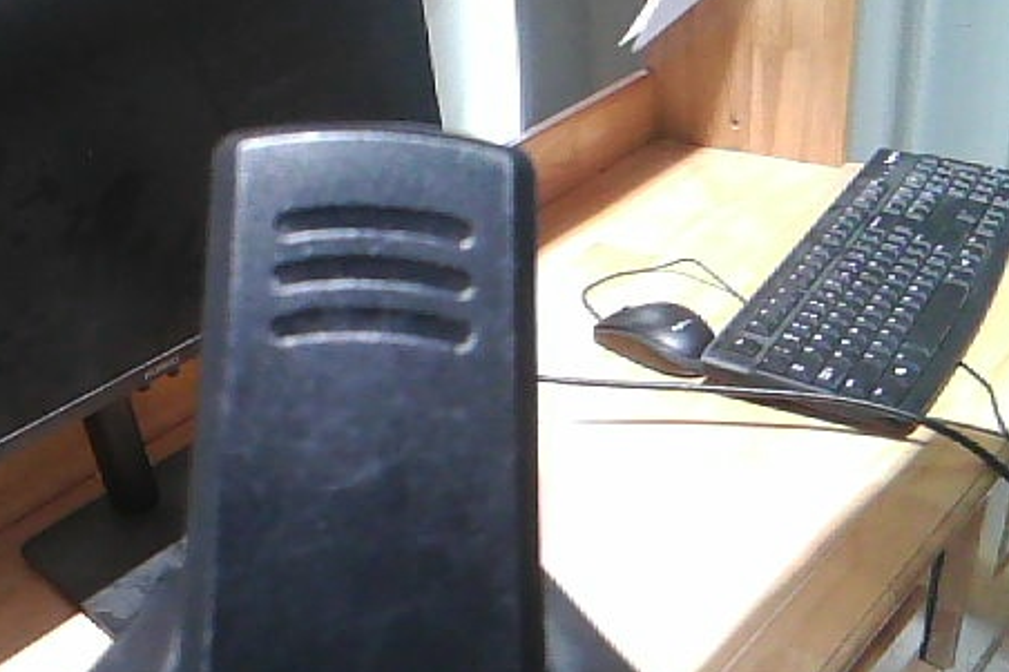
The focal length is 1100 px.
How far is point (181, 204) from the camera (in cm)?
64.7
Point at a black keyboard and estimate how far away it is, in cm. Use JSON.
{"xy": [885, 280], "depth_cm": 87.4}
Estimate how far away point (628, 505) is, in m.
0.713
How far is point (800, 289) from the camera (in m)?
0.883
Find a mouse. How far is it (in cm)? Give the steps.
Pixel: (657, 336)
Edges: (602, 318), (704, 348)
Apparent size = sqrt((704 - 602)^2 + (348 - 318)^2) = 106 px
True size: about 8.4 cm
Depth = focal length * true size / apparent size = 1100 * 8.4 / 106 = 87.2 cm
